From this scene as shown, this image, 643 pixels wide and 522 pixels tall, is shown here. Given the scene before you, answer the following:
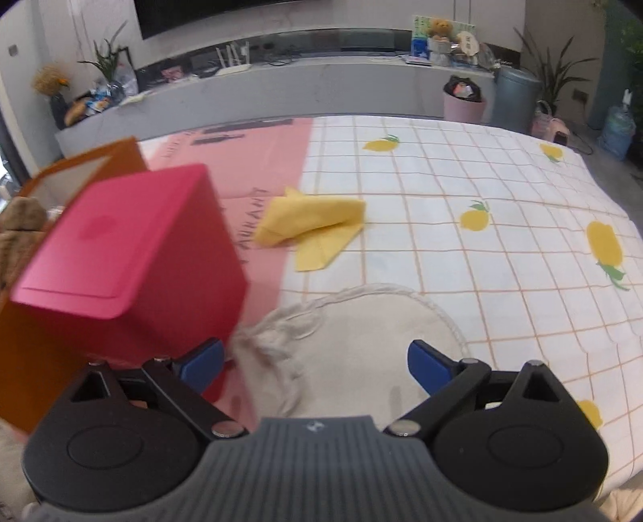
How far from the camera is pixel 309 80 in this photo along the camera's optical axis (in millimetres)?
1321

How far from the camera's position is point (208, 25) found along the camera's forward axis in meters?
1.24

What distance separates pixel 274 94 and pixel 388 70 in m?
0.61

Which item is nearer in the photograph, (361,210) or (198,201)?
(198,201)

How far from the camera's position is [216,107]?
56.78 inches

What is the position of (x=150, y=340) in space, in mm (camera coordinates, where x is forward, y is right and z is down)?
(118, -75, 31)

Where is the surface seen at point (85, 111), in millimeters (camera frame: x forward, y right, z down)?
(1419, -1639, -1124)

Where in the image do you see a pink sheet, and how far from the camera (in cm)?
[241, 169], 37.4 cm

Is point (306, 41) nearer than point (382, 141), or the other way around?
point (382, 141)

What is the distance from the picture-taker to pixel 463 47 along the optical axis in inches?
45.66

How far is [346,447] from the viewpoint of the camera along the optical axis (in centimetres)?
4.7

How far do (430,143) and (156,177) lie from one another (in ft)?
1.23

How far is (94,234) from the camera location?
0.13 metres

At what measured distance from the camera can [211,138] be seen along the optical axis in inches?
17.82

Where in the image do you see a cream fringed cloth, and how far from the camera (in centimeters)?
[362, 321], 21.8 centimeters

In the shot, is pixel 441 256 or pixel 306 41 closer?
pixel 441 256

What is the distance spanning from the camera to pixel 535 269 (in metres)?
0.23

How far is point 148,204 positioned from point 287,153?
0.28 meters

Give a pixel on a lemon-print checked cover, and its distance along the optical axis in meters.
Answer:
(502, 249), 0.251 meters

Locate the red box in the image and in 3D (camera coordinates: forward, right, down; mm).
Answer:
(133, 257), at (115, -81, -6)

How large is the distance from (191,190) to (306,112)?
5.061 feet

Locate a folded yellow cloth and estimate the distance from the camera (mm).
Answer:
(318, 225), 275 mm
